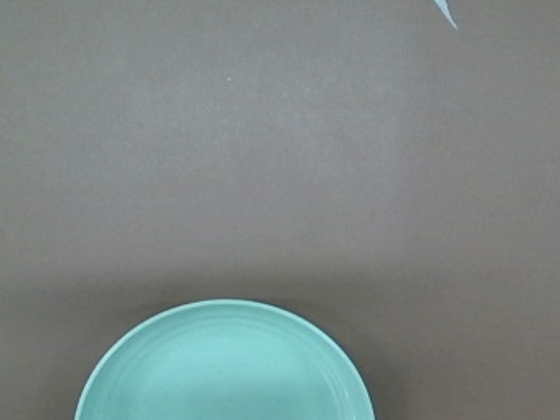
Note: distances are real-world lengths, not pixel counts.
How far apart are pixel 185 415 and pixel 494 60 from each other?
313 mm

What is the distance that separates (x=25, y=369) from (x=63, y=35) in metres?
0.216

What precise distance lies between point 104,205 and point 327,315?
0.164 metres

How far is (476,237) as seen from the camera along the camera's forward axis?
0.435 m

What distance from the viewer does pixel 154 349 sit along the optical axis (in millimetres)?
414

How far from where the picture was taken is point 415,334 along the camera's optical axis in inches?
17.13

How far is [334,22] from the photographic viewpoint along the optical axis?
425 mm

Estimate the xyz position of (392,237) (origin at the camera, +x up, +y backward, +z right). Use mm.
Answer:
(-19, -432, 76)

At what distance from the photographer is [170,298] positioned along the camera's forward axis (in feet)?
1.392

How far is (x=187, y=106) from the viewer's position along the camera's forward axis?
0.421 meters

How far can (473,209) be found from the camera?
435 mm

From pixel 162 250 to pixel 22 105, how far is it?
125 mm

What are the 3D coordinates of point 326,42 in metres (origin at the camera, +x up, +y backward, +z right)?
(0.106, -0.425, 0.030)

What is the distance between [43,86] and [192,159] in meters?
0.102

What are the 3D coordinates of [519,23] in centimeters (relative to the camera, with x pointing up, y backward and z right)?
(12.1, -43.3, 15.7)

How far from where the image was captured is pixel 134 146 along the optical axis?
420 mm

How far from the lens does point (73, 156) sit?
0.418 meters

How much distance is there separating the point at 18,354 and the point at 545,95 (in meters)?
0.391
